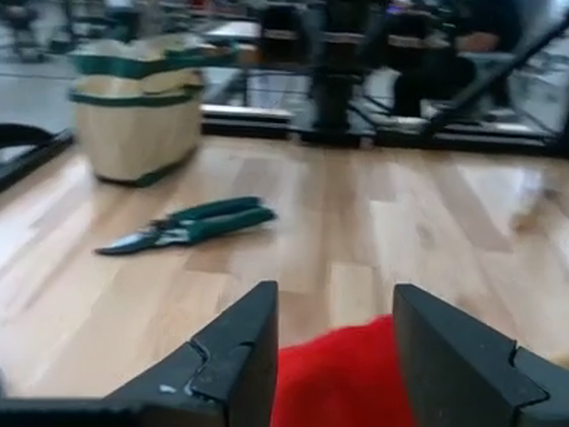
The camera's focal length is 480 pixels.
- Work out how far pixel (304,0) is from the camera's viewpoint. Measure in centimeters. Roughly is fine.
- 53 cm
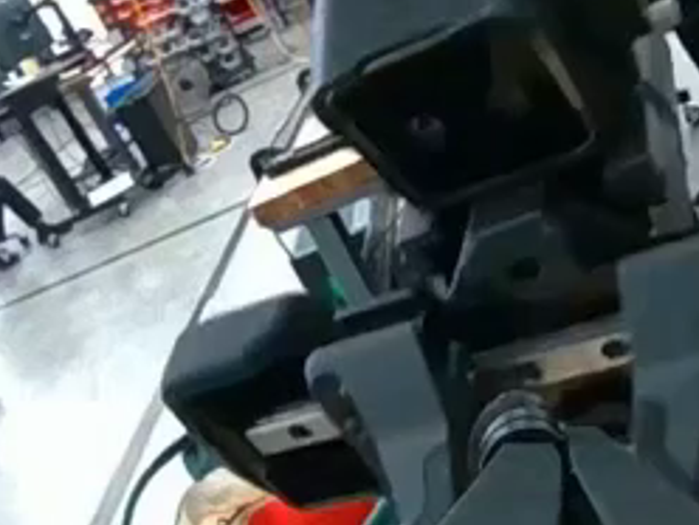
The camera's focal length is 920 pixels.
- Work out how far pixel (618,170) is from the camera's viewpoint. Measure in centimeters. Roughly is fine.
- 18 cm
